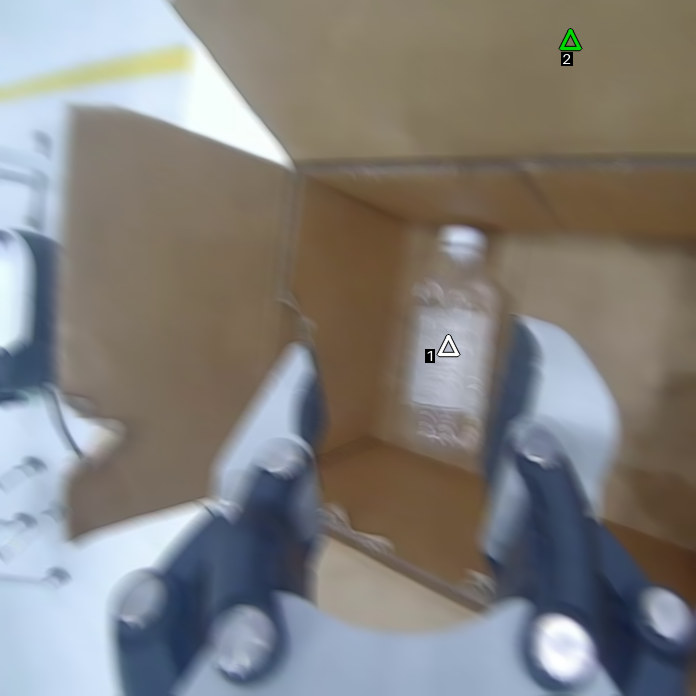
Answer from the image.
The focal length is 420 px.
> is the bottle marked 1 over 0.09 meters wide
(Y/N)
N
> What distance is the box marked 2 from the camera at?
0.139 meters
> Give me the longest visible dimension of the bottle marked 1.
0.179 meters
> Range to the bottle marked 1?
0.341 meters
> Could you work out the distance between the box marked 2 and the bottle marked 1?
0.227 meters
